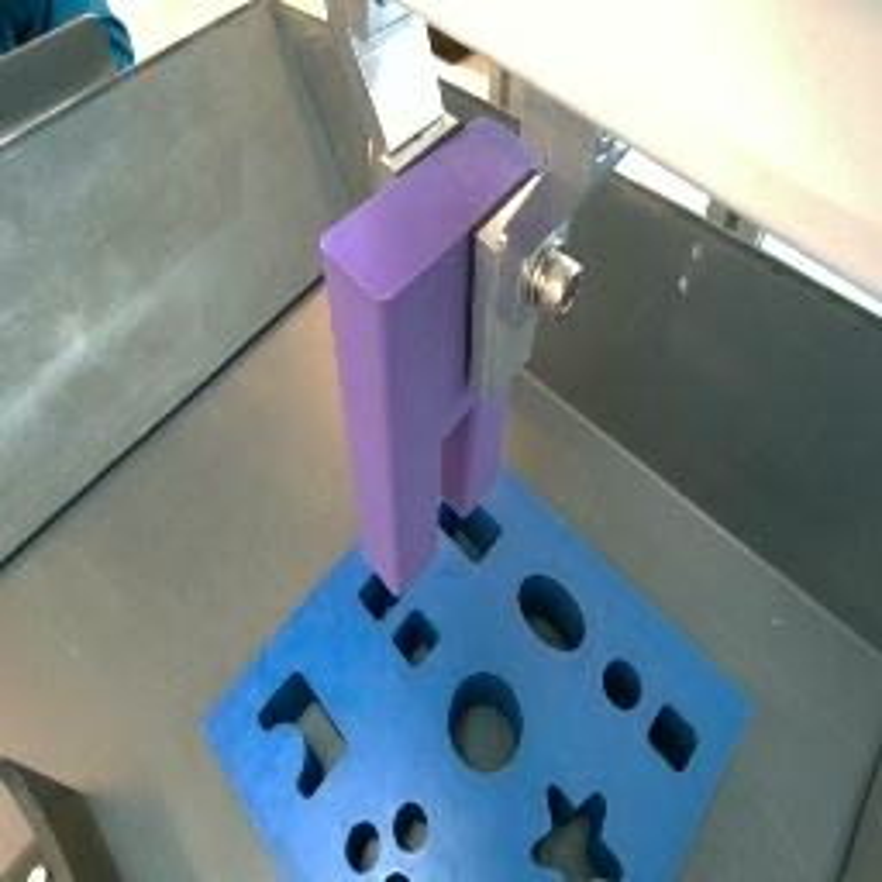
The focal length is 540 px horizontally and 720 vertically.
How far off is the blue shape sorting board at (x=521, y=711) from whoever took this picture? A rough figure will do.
Around 313mm

